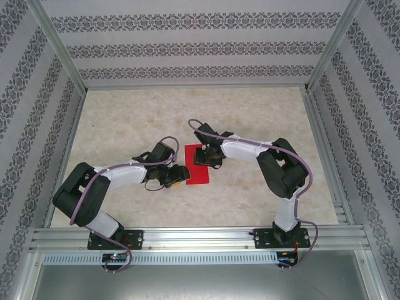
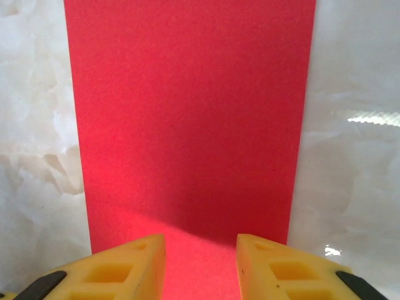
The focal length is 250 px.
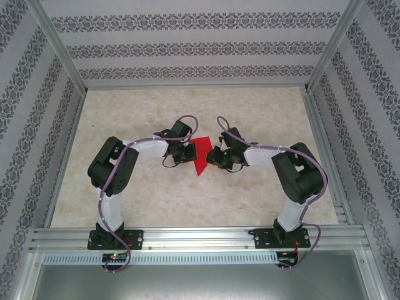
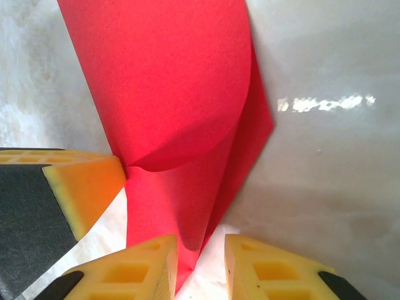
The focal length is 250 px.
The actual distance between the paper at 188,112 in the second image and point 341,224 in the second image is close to 68 mm.
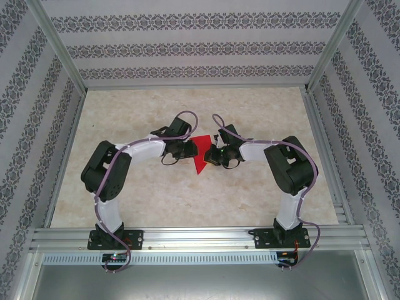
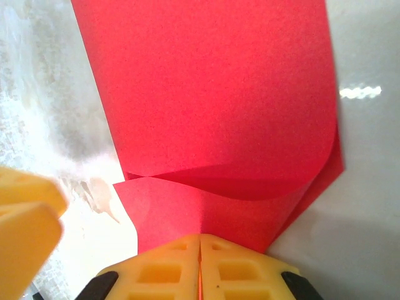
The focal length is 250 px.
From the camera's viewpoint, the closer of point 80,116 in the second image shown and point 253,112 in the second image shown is point 253,112 in the second image shown.
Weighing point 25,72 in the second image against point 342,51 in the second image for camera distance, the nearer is point 342,51 in the second image.
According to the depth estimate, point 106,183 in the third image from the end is 117 mm from the camera.
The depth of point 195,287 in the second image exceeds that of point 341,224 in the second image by 26 mm.
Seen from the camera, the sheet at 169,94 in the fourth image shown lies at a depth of 98 mm.
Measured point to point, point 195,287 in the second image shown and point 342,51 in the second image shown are 110 mm apart.
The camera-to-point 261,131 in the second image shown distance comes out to 87 mm.
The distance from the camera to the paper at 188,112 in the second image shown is 94 mm.
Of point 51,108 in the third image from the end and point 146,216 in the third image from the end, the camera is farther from point 51,108 in the third image from the end.
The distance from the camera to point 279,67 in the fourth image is 72 mm.
